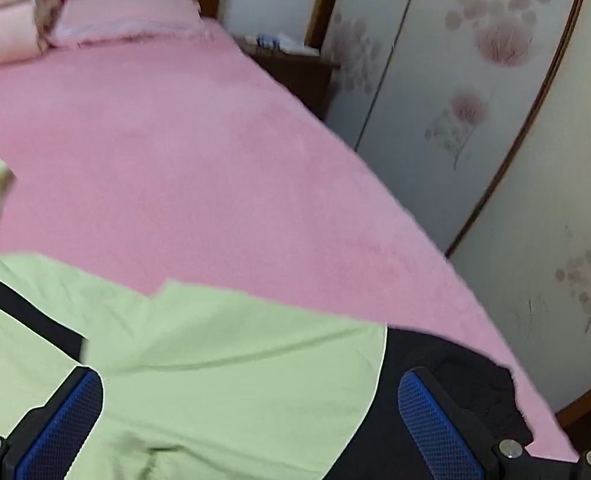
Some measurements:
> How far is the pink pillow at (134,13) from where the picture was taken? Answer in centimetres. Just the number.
104.9
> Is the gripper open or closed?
The gripper is open.
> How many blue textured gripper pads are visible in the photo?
Two blue textured gripper pads are visible.
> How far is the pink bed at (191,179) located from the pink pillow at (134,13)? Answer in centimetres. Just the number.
106.0
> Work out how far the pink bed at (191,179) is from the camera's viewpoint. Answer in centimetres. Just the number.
48.4
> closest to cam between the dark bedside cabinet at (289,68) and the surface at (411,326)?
surface at (411,326)
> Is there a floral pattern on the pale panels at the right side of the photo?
Yes, the pale panels have a floral pattern.
